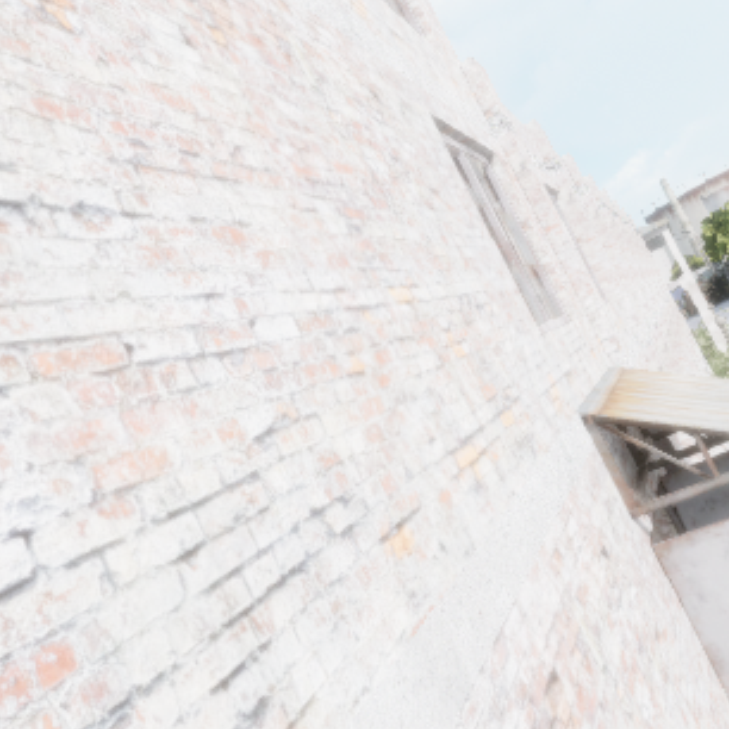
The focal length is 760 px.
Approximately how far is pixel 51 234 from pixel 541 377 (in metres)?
4.51

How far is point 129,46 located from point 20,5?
49 cm

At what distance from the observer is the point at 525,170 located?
31.7 feet

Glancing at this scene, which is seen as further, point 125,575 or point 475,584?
point 475,584

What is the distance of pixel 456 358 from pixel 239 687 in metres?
2.71

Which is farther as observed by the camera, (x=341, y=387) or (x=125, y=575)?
(x=341, y=387)

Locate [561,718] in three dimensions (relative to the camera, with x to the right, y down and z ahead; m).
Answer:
(0.83, 1.50, 3.24)

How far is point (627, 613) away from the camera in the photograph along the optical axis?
4.90 m

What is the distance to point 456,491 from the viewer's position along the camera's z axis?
3.37 m

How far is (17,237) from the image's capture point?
1.78m

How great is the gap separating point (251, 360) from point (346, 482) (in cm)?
53

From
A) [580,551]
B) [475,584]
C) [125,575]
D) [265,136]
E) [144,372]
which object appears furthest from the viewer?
[580,551]

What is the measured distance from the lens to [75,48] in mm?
2349

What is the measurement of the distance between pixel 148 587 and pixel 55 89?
1.43 meters

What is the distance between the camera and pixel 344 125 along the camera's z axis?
173 inches

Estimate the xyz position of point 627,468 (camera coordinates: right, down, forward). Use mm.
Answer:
(2497, 982, 7235)

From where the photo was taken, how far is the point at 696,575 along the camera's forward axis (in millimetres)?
6423

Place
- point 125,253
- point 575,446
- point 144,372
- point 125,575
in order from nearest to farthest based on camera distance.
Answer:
1. point 125,575
2. point 144,372
3. point 125,253
4. point 575,446

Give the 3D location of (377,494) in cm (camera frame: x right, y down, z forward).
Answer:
(5, 46, 273)

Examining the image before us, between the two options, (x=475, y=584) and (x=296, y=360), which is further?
(x=475, y=584)

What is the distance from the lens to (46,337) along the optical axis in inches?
67.8

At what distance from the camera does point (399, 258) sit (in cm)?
415

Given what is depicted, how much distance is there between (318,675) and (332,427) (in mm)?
893
